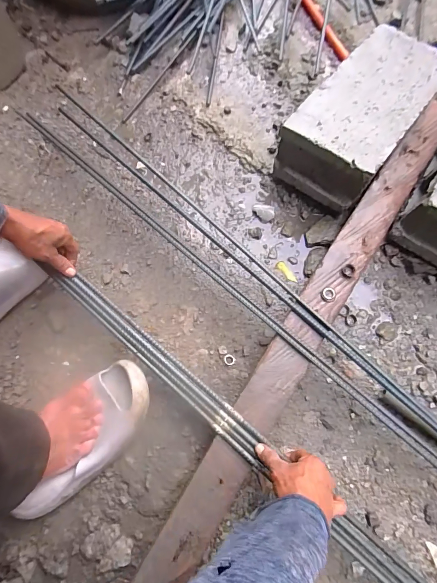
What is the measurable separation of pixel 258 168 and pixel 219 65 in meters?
0.320

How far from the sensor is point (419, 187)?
662 millimetres

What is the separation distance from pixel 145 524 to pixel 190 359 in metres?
0.278

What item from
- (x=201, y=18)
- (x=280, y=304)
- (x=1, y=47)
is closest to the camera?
(x=280, y=304)

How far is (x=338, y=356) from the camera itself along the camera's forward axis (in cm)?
61.2

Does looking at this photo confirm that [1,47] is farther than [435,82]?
Yes

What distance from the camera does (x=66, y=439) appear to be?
1.591 feet

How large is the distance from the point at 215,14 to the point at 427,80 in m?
0.564

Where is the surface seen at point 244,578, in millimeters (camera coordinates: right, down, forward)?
(24, 270, 281)

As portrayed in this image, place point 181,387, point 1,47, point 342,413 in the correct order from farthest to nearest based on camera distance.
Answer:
point 1,47 > point 342,413 > point 181,387

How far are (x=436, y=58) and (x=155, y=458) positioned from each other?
3.080ft

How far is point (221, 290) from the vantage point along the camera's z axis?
66.2cm

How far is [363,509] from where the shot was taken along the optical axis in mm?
520

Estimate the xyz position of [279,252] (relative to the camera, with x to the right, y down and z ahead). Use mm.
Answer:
(131, -81, 695)

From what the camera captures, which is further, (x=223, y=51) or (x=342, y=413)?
(x=223, y=51)

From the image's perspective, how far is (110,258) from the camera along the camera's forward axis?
2.236 ft

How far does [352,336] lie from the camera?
2.067ft

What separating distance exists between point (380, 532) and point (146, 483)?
0.396m

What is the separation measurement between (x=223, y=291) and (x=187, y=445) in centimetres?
30.1

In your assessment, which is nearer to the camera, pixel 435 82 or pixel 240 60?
pixel 435 82

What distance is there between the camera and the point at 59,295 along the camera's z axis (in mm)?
637

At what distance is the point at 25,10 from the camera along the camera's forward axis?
2.899 feet

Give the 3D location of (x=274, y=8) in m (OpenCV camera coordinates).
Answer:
(0.146, -0.736, 0.885)
